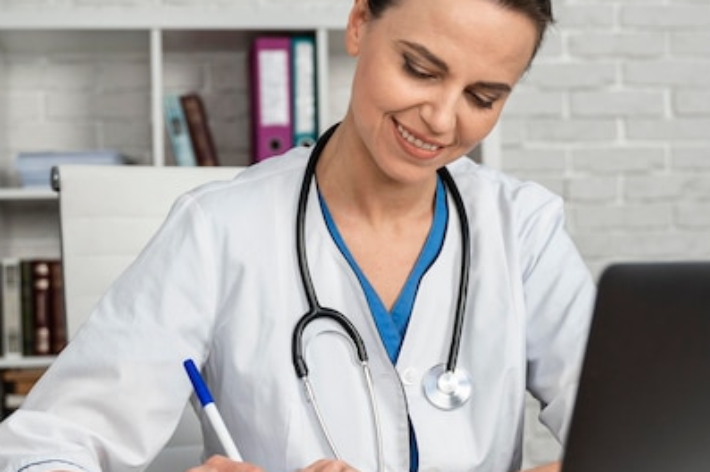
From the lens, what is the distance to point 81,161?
3.25 m

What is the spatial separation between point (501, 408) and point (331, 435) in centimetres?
20

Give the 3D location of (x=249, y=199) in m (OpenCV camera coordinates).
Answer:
(-0.12, -0.04, 1.55)

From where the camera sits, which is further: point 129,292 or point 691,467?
point 129,292

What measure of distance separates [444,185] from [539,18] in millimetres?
247

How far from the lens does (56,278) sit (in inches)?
129

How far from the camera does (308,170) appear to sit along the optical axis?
1575 millimetres

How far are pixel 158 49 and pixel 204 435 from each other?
1.76m

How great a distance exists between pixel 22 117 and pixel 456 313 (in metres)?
2.28

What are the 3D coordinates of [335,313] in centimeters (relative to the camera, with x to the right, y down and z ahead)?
(-2, 8, 147)

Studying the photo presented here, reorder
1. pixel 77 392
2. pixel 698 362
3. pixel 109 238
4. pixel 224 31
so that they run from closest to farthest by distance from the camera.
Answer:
pixel 698 362 → pixel 77 392 → pixel 109 238 → pixel 224 31

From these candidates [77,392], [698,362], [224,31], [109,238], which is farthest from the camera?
[224,31]

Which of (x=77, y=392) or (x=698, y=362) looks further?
(x=77, y=392)

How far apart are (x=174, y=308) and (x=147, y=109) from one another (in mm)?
2161

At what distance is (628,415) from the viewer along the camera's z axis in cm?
71

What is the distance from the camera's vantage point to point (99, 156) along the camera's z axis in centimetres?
326

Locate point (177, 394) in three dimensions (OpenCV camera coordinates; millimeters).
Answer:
(-184, 165, 1425)

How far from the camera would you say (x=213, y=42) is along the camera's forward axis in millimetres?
3442

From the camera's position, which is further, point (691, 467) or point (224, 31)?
point (224, 31)

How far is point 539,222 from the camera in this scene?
5.38 ft

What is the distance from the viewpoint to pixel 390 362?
4.91ft

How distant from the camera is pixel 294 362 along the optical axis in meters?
1.47

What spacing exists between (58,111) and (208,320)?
2167 mm
